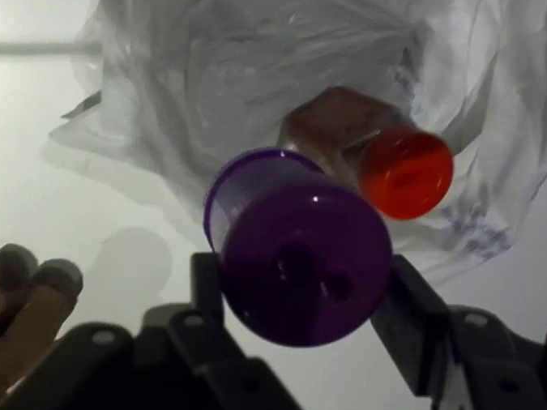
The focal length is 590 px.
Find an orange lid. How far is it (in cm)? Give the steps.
Pixel: (406, 164)
Edges: (362, 159), (448, 188)
Span in the image = √((448 - 362)² + (188 - 159)²) = 91 px
Physical span ≈ 4.2 cm
Depth = focal length × physical span / span in the image = 590 × 4.2 / 91 = 27.2 cm
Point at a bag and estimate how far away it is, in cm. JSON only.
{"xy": [428, 10], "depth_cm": 35.8}
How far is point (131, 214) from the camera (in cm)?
37.6
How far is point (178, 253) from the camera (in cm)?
39.3
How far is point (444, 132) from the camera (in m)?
0.386
